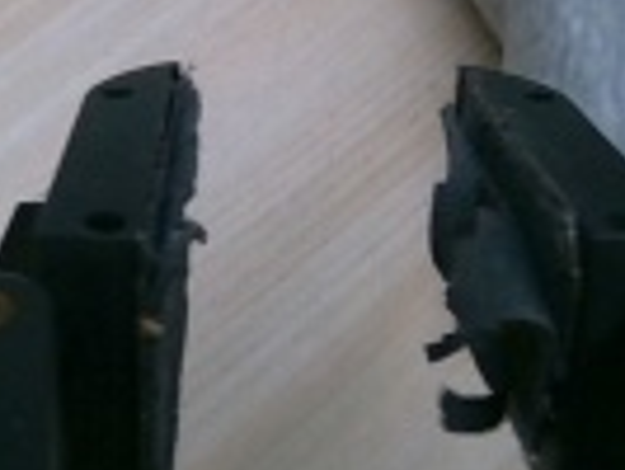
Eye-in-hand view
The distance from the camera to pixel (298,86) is 17 centimetres.
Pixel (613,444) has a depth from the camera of 8 centimetres.
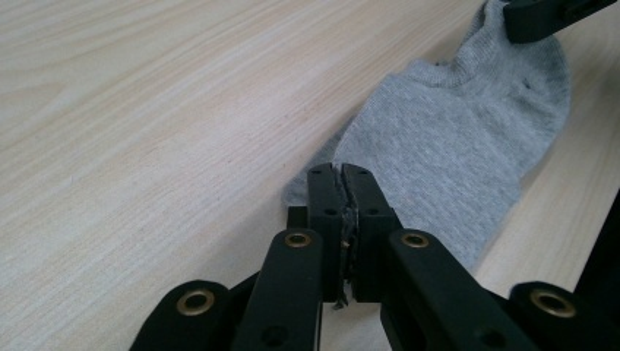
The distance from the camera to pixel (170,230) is 13 centimetres.
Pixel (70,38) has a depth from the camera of 17 centimetres.
